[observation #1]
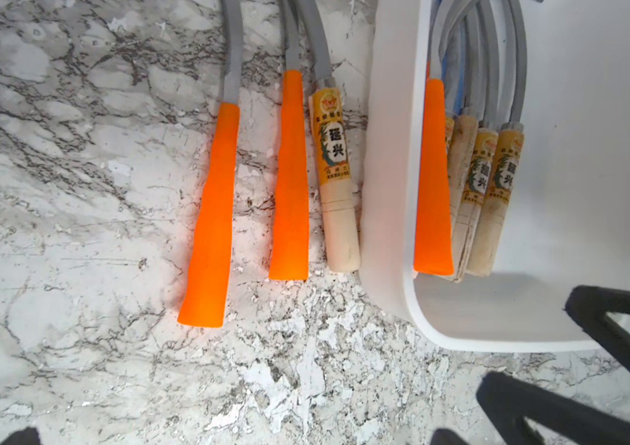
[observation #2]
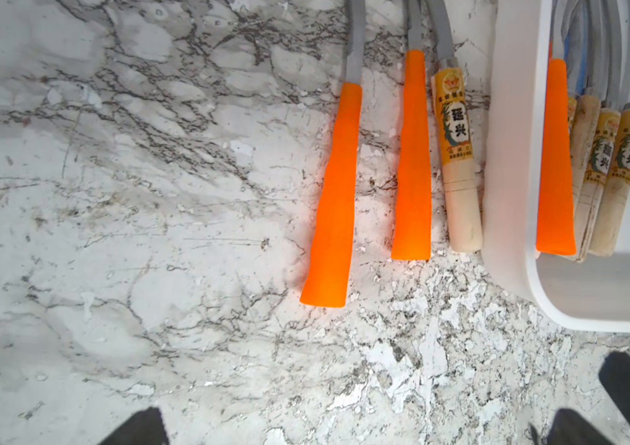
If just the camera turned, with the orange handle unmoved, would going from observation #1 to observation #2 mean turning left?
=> yes
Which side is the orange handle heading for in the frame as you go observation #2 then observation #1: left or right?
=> left
